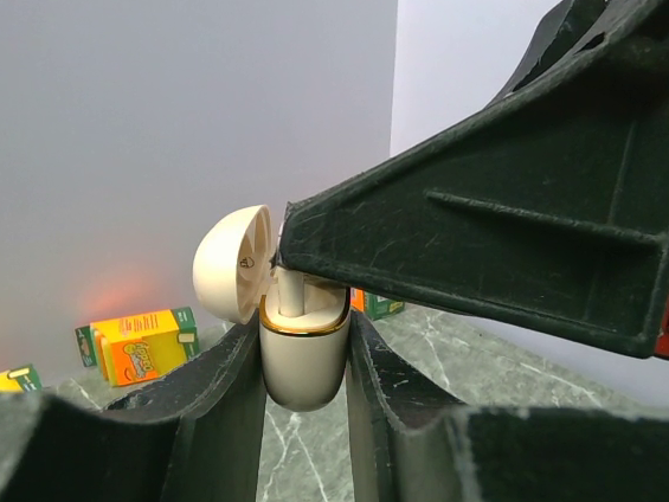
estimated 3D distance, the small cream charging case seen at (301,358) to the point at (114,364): 599mm.
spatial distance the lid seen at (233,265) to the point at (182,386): 34mm.
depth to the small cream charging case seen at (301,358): 110mm.
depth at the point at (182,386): 83mm.
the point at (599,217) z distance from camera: 103mm.
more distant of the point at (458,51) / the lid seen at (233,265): The point at (458,51).
